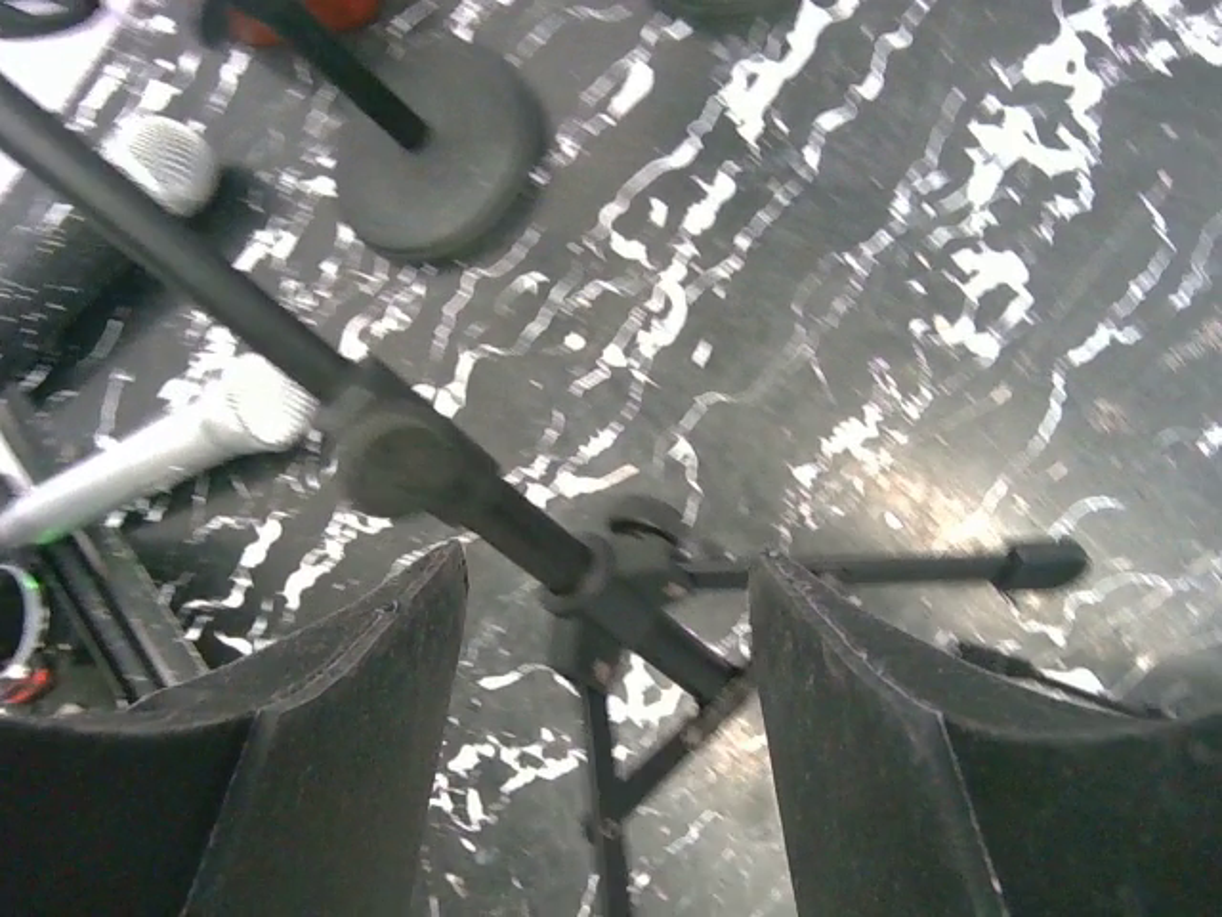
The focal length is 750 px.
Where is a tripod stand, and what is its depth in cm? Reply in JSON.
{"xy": [613, 581], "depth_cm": 18.4}
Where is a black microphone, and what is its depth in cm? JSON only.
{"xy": [62, 268], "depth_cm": 42.4}
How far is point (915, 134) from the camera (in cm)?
30.0
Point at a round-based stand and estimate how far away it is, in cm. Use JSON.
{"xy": [422, 205], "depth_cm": 35.8}
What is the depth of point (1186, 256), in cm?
26.1
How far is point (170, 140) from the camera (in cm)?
39.8
